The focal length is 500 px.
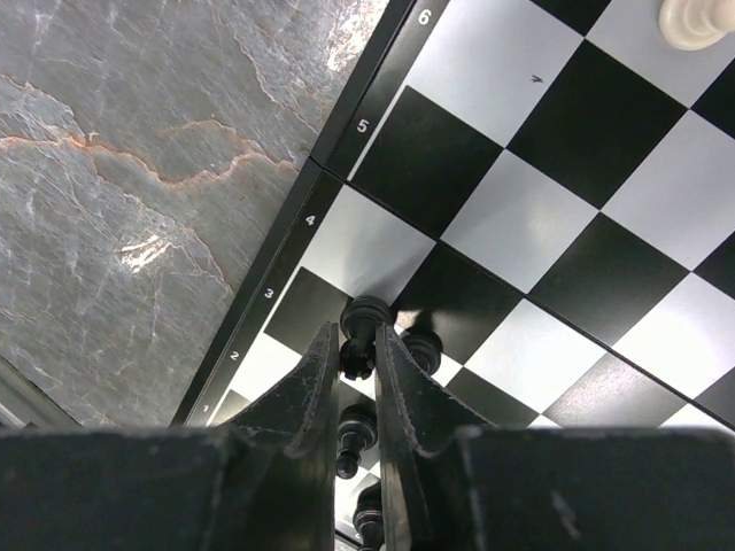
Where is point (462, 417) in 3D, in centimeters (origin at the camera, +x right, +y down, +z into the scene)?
(1.5, 2.3, 7.9)

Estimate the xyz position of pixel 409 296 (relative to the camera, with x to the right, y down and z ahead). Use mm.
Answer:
(13, 7, 159)

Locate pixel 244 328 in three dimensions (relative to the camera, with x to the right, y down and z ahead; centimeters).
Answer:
(-4.4, 1.9, 17.8)

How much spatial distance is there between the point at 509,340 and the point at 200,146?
0.400 feet

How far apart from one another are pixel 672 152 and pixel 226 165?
0.134 metres

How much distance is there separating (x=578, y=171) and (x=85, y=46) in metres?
0.160

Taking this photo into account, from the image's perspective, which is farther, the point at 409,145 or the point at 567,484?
the point at 409,145

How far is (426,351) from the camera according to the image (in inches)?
6.28

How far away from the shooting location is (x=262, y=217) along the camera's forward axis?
17.6 cm

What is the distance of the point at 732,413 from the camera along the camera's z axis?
154 millimetres

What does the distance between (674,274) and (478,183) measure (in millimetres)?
62

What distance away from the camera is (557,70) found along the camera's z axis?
4.90 inches

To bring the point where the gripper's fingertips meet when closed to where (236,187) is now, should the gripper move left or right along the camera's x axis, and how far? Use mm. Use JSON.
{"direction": "left", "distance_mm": 43}

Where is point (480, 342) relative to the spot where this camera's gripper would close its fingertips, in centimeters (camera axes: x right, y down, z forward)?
(4.0, 0.4, 1.1)

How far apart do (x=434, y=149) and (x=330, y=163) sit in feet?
0.101

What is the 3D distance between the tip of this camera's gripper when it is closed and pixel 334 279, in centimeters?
2.2

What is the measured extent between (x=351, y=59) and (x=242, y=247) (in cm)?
7.7

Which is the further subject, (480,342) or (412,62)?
(480,342)

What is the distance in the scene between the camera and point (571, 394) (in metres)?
0.162

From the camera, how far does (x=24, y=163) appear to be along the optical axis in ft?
0.609

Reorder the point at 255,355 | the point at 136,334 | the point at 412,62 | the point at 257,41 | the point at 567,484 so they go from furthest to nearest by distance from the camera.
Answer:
the point at 136,334 > the point at 255,355 > the point at 257,41 > the point at 412,62 > the point at 567,484

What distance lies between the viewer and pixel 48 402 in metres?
0.245

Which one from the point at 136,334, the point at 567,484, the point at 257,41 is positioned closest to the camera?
the point at 567,484

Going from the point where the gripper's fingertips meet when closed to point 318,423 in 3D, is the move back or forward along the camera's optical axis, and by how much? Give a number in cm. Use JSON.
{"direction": "back", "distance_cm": 7.1}

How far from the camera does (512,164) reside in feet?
0.446

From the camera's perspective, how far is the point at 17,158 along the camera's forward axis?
185 millimetres

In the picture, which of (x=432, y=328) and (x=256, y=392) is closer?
(x=432, y=328)
